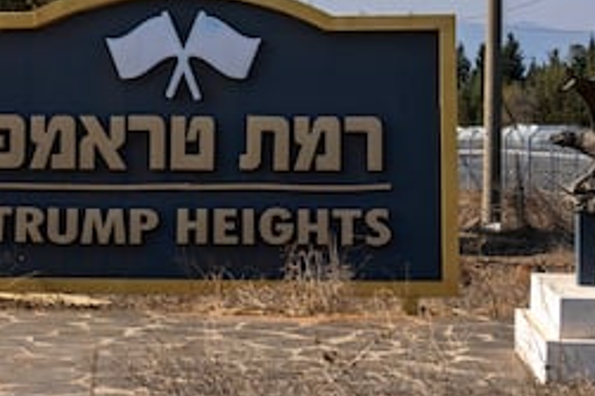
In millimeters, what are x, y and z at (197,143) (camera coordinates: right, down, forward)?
(-854, -467, 11946)

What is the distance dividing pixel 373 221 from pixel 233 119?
1475 millimetres

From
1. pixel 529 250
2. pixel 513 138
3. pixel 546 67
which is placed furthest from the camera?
pixel 546 67

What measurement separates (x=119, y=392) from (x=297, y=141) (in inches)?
157

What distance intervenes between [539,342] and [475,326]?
250 centimetres

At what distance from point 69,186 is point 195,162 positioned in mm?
1104

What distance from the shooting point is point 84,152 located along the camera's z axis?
11.9 metres

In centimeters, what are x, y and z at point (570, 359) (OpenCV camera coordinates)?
(163, 96, 867)

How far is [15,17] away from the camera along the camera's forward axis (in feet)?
39.1

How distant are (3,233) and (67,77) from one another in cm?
146

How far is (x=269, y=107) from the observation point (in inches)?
472

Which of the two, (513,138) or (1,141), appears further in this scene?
(513,138)

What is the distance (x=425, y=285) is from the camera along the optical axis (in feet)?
39.4

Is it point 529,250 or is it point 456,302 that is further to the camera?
point 529,250

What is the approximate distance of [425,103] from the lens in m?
12.1

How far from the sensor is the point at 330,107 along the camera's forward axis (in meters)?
12.0

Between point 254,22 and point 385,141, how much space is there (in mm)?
1515

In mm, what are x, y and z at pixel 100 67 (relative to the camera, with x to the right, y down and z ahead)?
(-1698, -1124, 11925)

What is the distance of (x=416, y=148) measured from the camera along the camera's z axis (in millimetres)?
12097

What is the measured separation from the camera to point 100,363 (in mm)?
9513

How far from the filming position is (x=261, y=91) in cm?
1199

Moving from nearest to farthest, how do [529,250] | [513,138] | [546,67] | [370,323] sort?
1. [370,323]
2. [529,250]
3. [513,138]
4. [546,67]

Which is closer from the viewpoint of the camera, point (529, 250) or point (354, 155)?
point (354, 155)
